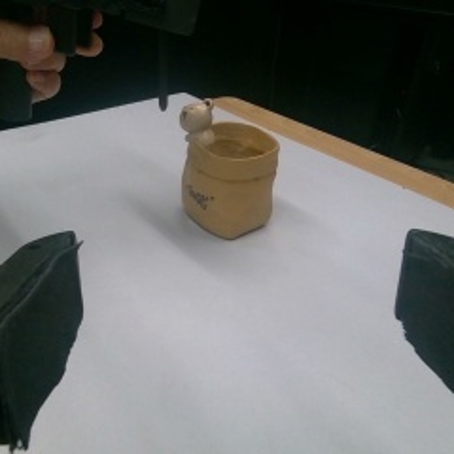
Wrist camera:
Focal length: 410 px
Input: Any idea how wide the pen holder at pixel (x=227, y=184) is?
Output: roughly 3.1 in
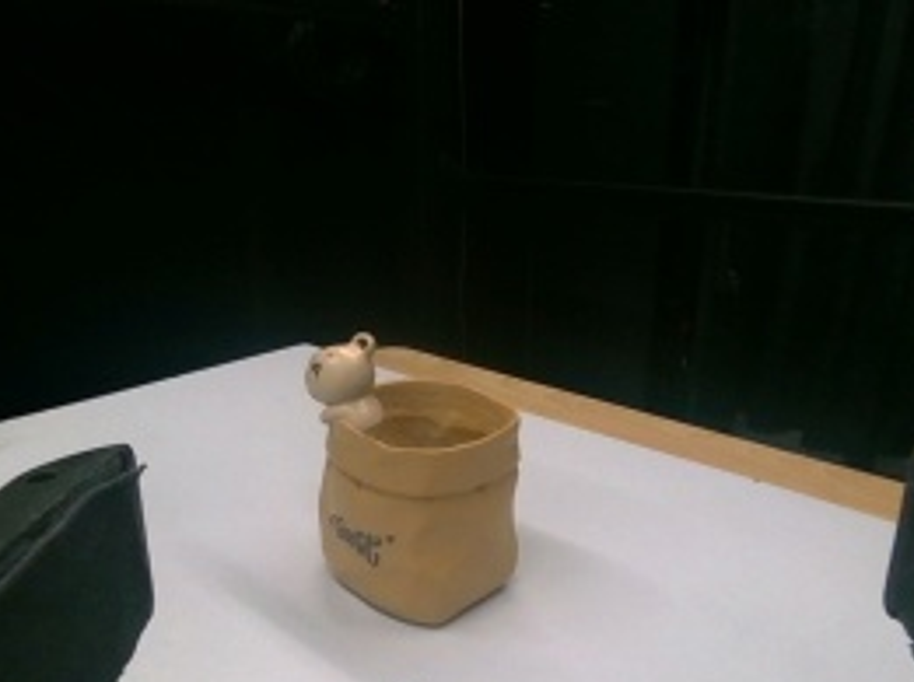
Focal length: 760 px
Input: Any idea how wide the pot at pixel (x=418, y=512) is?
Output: roughly 3.0 in
